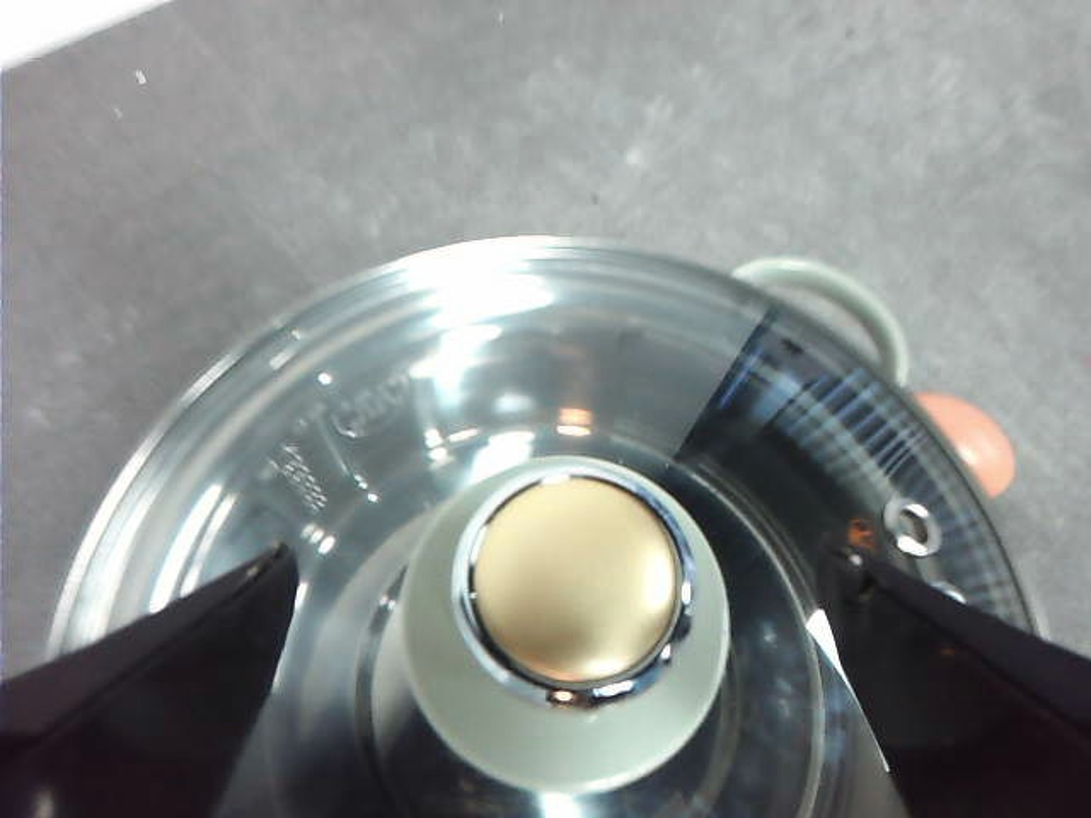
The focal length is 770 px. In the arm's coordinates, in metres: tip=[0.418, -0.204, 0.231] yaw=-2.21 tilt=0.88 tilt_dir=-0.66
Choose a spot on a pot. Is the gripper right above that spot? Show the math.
Pot: pixel (836, 299)
Where the gripper would land: (561, 627)
Gap right in the picture ~ 0.095 m
Gap up in the picture ~ 0.128 m
Picture right, in the arm's axes = (cos(yaw), sin(yaw)) = (cos(-2.21), sin(-2.21)) = (-0.597, -0.803)
Picture up, in the arm's axes = (-sin(yaw), cos(yaw)) = (0.803, -0.597)
Move = gap right * picture right + gap up * picture up = 0.095 * (-0.597, -0.803) + 0.128 * (0.803, -0.597) = (0.046, -0.153) m
Goal = tip + move = (0.418, -0.204) + (0.046, -0.153) = (0.464, -0.357) m
Length of the move = sqrt(0.046**2 + (-0.153)**2) = 0.160 m
Lined up (within 0.02 m)? 0.160 >= 0.02, so no
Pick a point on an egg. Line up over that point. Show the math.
Egg: pixel (975, 440)
Where the gripper would land: (561, 627)
Gap right in the picture ~ 0.183 m
Gap up in the picture ~ 0.121 m
Picture right, in the arm's axes = (cos(yaw), sin(yaw)) = (cos(-2.21), sin(-2.21)) = (-0.597, -0.803)
Picture up, in the arm's axes = (-sin(yaw), cos(yaw)) = (0.803, -0.597)
Move = gap right * picture right + gap up * picture up = 0.183 * (-0.597, -0.803) + 0.121 * (0.803, -0.597) = (-0.012, -0.219) m
Goal = tip + move = (0.418, -0.204) + (-0.012, -0.219) = (0.406, -0.423) m
Length of the move = sqrt((-0.012)**2 + (-0.219)**2) = 0.219 m
Lined up before the move (within 0.02 m)? 0.219 >= 0.02, so no
